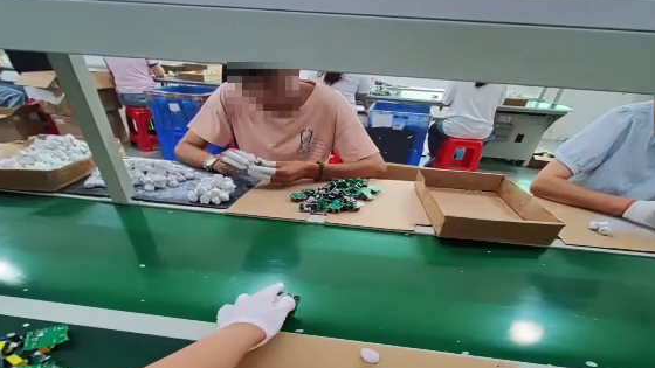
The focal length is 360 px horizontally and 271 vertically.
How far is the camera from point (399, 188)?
109.1 centimetres

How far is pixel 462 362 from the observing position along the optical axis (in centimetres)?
39.0

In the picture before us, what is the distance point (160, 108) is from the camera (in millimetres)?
3595

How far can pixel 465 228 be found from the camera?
736mm

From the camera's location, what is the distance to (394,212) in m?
0.88

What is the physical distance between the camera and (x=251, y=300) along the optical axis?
0.48 metres

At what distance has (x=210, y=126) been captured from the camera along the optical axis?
1.24 metres

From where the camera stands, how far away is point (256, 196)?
961mm

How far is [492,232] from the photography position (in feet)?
2.40
